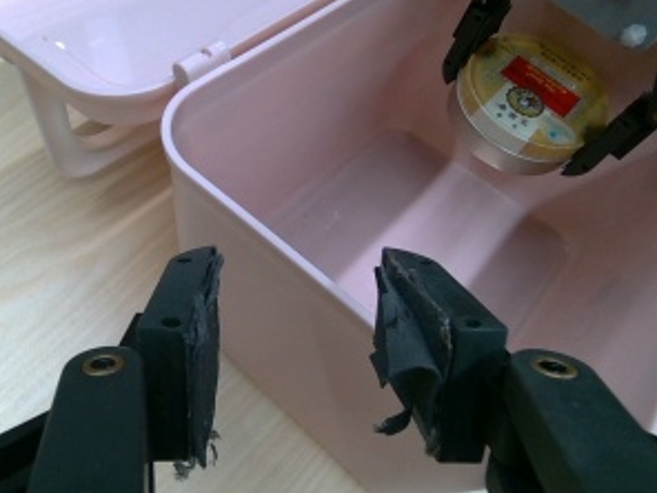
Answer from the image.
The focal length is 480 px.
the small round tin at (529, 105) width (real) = 6.9 centimetres
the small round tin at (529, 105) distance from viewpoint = 22.2 centimetres
